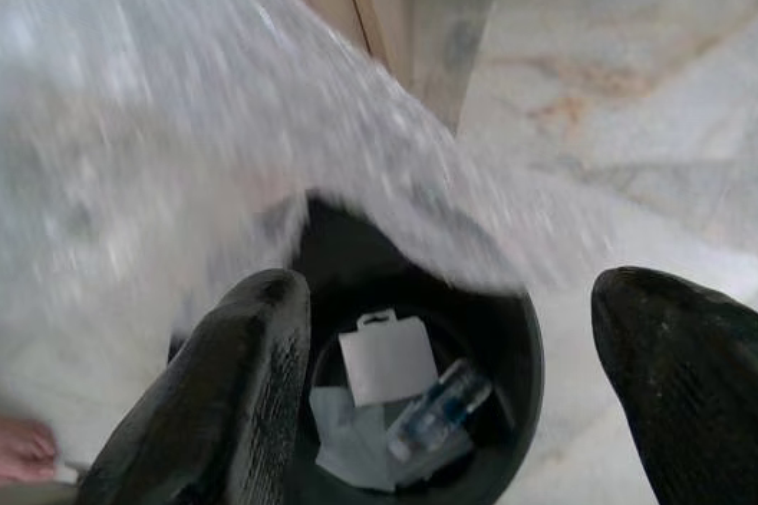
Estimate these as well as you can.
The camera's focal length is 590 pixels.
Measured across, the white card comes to 10 centimetres.
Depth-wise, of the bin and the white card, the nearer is the bin.
